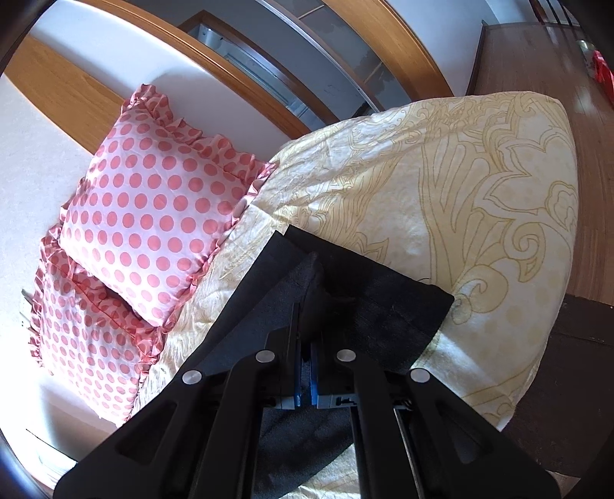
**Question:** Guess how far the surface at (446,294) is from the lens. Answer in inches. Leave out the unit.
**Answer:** 4

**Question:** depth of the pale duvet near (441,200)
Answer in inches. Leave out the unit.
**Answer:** 5

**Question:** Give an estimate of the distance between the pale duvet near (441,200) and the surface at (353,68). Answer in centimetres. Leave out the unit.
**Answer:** 126

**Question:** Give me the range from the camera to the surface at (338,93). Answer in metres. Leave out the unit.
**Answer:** 2.07

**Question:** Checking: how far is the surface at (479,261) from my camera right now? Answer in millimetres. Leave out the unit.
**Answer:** 91

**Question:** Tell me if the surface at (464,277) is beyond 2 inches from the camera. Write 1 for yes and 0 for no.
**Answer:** 1

